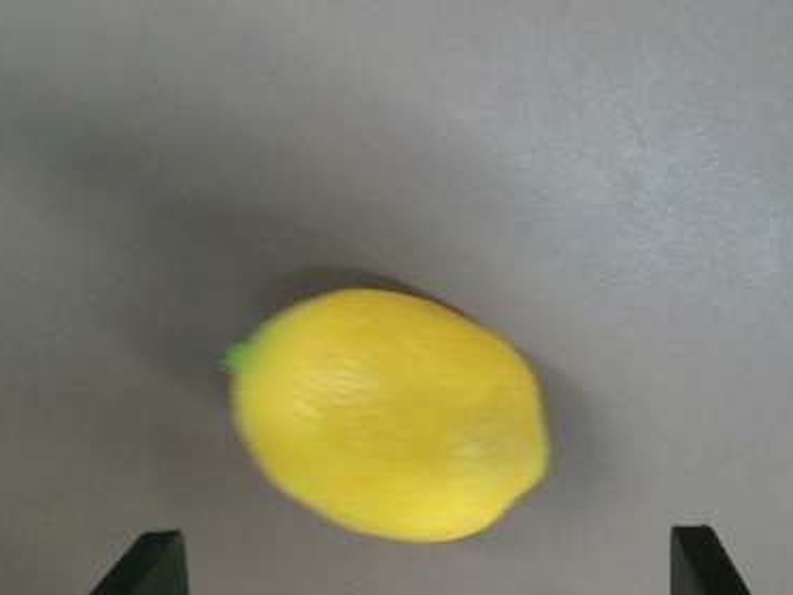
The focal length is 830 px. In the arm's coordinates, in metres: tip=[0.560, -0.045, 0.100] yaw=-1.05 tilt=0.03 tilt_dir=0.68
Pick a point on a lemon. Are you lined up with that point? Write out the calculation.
Lemon: at (387, 413)
Where the gripper would land: (441, 467)
Offset right in the image ≈ -0.013 m
Offset up in the image ≈ 0.013 m
Image right, in the arm's axes = (cos(yaw), sin(yaw)) = (cos(-1.05), sin(-1.05)) = (0.498, -0.867)
Image up, in the arm's axes = (-sin(yaw), cos(yaw)) = (0.867, 0.498)
Move = offset right × image right + offset up × image up = -0.013 × (0.498, -0.867) + 0.013 × (0.867, 0.498) = (0.005, 0.018) m
New position = tip + move = (0.560, -0.045) + (0.005, 0.018) = (0.565, -0.027) m
Distance to move = √(0.005² + 0.018²) = 0.019 m
Lined up (within 0.02 m)? 0.019 < 0.02, so yes
